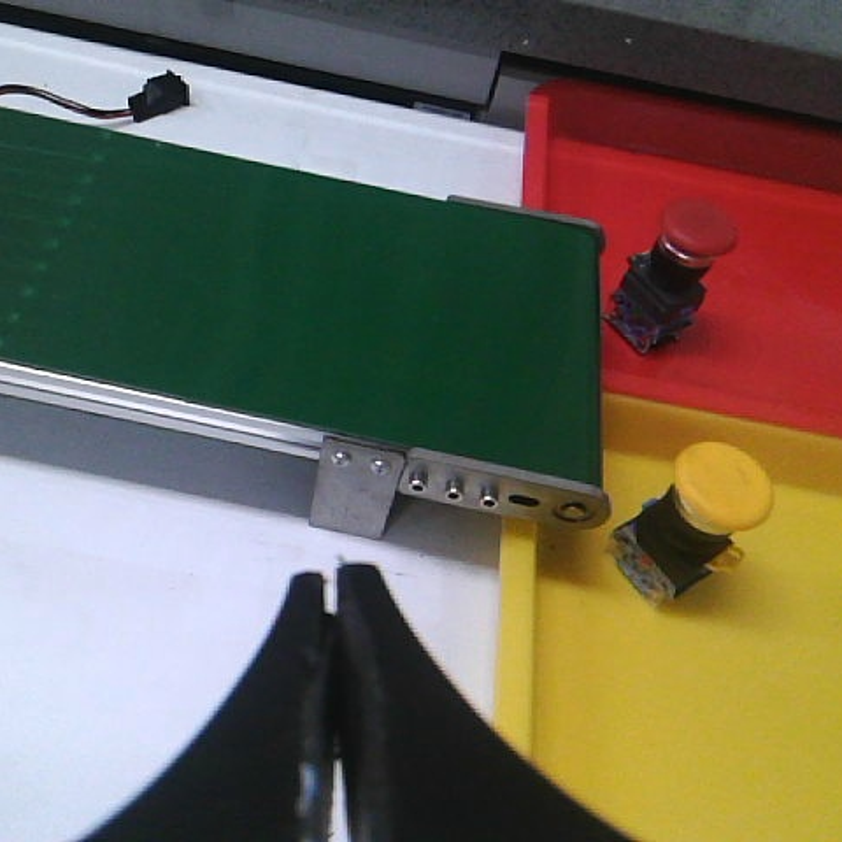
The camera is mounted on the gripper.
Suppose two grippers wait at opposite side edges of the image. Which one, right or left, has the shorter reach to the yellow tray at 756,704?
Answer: right
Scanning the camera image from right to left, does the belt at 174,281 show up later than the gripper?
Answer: yes
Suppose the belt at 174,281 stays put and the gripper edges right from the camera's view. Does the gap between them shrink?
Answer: no
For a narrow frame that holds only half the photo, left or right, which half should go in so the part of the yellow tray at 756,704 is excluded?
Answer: left
